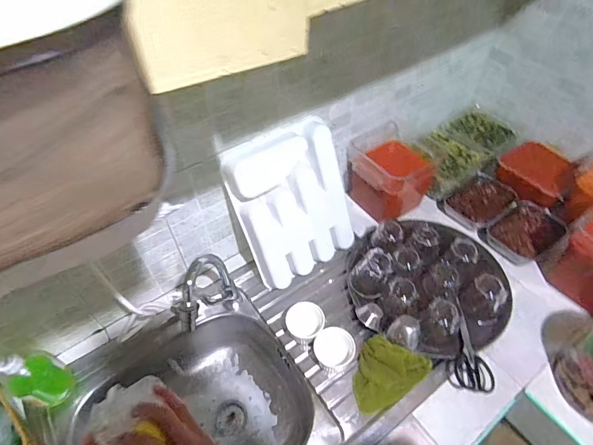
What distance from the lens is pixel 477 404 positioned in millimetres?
662

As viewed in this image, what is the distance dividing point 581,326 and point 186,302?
771mm

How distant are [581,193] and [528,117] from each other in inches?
11.06

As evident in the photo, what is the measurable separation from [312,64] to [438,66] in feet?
1.296

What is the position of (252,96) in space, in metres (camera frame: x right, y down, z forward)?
(-0.077, -0.222, 0.661)

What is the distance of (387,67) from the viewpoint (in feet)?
2.703

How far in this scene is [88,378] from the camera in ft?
2.449

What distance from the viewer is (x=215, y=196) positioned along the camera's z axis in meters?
0.749

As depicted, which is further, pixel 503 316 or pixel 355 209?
pixel 355 209

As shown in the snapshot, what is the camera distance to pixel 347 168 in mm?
953

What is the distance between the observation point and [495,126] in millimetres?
1107

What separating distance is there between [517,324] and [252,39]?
0.766 metres

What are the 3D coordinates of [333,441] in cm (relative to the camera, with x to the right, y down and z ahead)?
(6.4, 38.0, 65.3)

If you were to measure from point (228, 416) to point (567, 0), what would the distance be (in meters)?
1.183

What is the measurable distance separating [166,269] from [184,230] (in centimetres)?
10.9

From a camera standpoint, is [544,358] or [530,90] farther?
[530,90]

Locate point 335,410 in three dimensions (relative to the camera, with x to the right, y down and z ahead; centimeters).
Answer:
(7.2, 34.3, 68.6)

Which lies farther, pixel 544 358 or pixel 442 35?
pixel 442 35

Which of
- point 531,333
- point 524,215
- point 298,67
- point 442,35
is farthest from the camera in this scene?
point 524,215

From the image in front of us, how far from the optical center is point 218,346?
0.895m

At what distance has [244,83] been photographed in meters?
0.640

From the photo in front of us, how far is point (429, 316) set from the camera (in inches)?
29.31

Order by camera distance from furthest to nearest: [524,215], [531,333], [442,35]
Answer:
[524,215] > [442,35] > [531,333]
